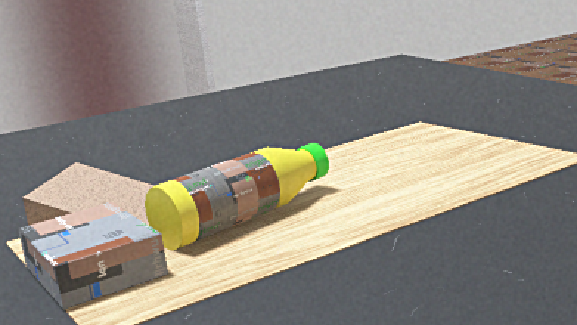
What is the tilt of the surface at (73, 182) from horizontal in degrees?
21
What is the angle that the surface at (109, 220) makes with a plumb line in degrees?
90
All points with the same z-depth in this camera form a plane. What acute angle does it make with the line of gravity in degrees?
15
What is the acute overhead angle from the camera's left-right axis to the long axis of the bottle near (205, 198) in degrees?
41
